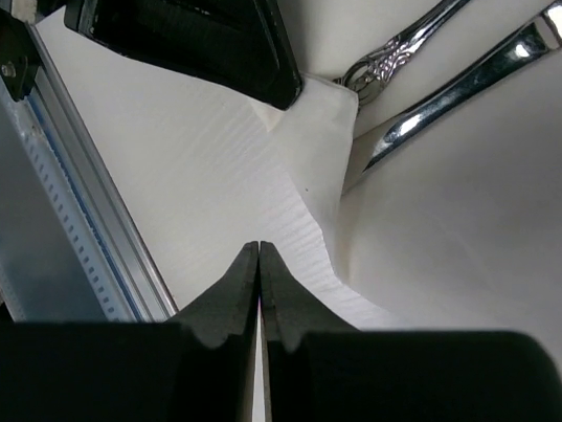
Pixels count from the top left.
Q: please estimate depth for the point at (517, 253)
No need to be exact.
A: around 15cm
Q: What's the camera's distance to the point at (365, 81)? No need to be exact.
A: around 16cm
Q: the camera and the point at (516, 47) more than 10cm apart?
A: yes
Q: How far apart, point to point, are the point at (516, 47) and the point at (134, 69)? No need to be exact.
A: around 20cm
Q: Let me know the depth of the point at (134, 69). No need to be exact.
A: around 24cm
Q: The point at (9, 209) — depth? No need to be exact.
A: around 50cm
Q: What distance separates the point at (351, 56) from the camera? No need to be exact.
A: around 16cm
